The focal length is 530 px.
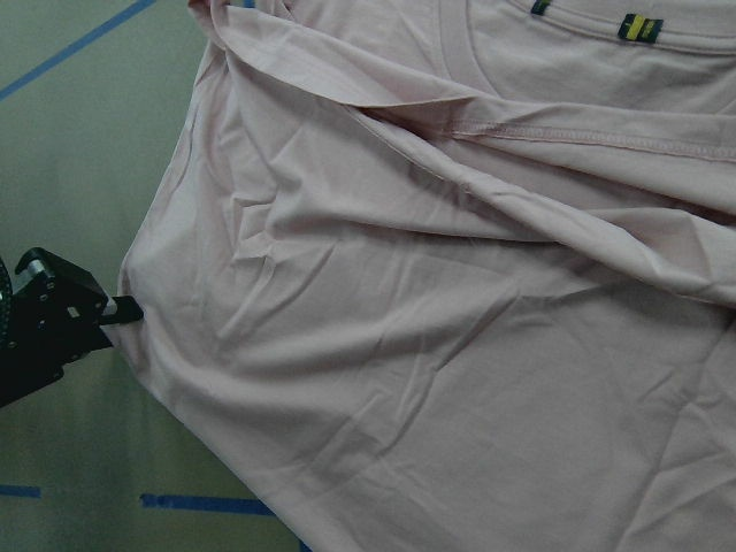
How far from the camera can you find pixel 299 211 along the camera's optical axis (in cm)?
34.0

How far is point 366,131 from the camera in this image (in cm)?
31.9

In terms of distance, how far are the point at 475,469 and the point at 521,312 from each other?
0.284ft

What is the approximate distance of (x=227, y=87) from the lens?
377 millimetres

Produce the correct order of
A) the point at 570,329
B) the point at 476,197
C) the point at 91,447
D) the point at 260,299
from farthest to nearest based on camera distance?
1. the point at 91,447
2. the point at 260,299
3. the point at 476,197
4. the point at 570,329

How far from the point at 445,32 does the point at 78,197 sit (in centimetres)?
34.5

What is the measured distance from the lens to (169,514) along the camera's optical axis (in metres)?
0.391

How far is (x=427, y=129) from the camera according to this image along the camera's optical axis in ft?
0.984

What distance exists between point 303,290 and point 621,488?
0.204m

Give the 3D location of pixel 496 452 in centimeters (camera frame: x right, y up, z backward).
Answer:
(6.5, -9.2, -27.5)

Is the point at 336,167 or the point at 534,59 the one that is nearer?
the point at 534,59

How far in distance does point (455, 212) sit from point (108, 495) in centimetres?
35.9

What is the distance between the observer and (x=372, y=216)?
313 millimetres

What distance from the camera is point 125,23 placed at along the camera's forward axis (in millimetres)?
437

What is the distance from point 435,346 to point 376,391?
4.6 cm

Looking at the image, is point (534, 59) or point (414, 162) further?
point (414, 162)

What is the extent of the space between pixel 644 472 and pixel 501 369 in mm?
77

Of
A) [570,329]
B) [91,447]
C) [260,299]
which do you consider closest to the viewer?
[570,329]

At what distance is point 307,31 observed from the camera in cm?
34.2

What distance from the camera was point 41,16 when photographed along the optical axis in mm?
503

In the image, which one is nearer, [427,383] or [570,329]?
[570,329]

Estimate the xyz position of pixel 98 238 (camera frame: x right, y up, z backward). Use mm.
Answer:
(-228, 30, -447)

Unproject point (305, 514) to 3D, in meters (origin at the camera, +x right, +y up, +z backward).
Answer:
(-0.039, -0.147, -0.326)
